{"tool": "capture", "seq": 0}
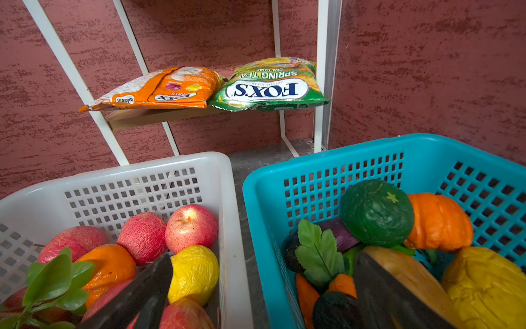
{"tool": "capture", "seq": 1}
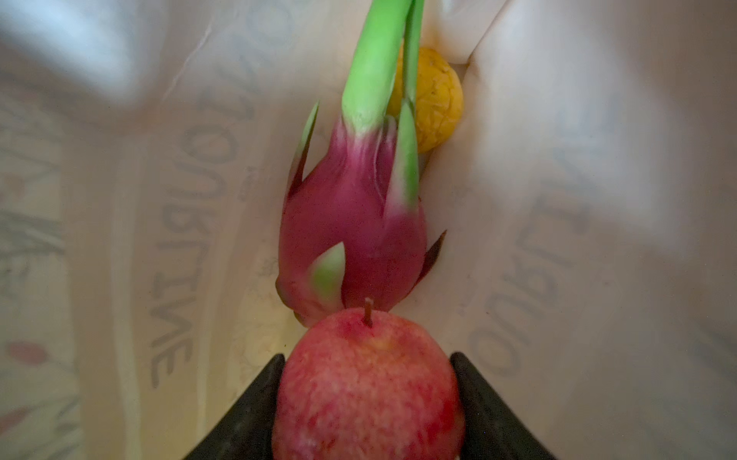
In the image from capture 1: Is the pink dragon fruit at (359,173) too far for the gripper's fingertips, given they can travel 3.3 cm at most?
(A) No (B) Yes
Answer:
(B) Yes
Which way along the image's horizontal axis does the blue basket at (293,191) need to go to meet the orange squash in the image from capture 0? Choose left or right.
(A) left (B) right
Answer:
(B) right
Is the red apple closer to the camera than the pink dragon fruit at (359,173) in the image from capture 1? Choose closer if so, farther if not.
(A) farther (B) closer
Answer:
(B) closer
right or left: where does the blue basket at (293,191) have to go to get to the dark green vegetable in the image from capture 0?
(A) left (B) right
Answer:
(B) right
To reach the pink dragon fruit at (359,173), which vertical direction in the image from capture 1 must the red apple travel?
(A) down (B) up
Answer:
(B) up
